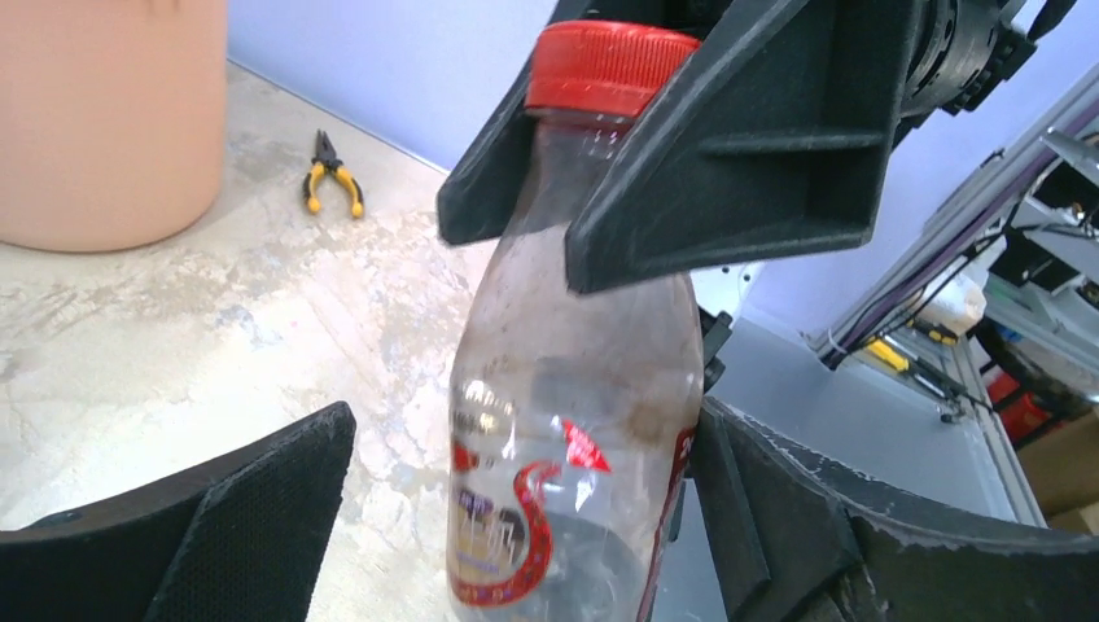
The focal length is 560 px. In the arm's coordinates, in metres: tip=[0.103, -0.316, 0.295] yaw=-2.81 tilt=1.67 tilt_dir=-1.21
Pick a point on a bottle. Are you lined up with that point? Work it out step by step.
Bottle: pixel (578, 366)
Spot straight below the gripper: (529, 405)
Gap right in the picture: about -0.001 m
Gap up in the picture: about -0.018 m (measured in the arm's xy plane; from this camera angle, the point appears above the landing spot)
Picture right, in the arm's axes = (cos(yaw), sin(yaw)) = (cos(-2.81), sin(-2.81)) = (-0.946, -0.326)
Picture up, in the arm's axes = (-sin(yaw), cos(yaw)) = (0.326, -0.946)
Move = gap right * picture right + gap up * picture up = -0.001 * (-0.946, -0.326) + (-0.018) * (0.326, -0.946) = (-0.005, 0.017) m
New position = tip + move = (0.103, -0.316) + (-0.005, 0.017) = (0.098, -0.299) m
Distance to move = sqrt((-0.005)^2 + 0.017^2) = 0.018 m
Lined up (within 0.02 m)? 0.018 < 0.02, so yes
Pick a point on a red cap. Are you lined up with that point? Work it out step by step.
Red cap: pixel (604, 64)
Spot straight below the gripper: (529, 405)
Gap right in the picture: about -0.012 m (measured in the arm's xy plane; from this camera angle, the point appears right of the landing spot)
Gap up in the picture: about 0.020 m
Picture right, in the arm's axes = (cos(yaw), sin(yaw)) = (cos(-2.81), sin(-2.81)) = (-0.946, -0.326)
Picture up, in the arm's axes = (-sin(yaw), cos(yaw)) = (0.326, -0.946)
Move = gap right * picture right + gap up * picture up = -0.012 * (-0.946, -0.326) + 0.020 * (0.326, -0.946) = (0.018, -0.015) m
New position = tip + move = (0.103, -0.316) + (0.018, -0.015) = (0.121, -0.331) m
Distance to move = sqrt(0.018^2 + (-0.015)^2) = 0.023 m
Lined up (within 0.02 m)? 0.023 >= 0.02, so no
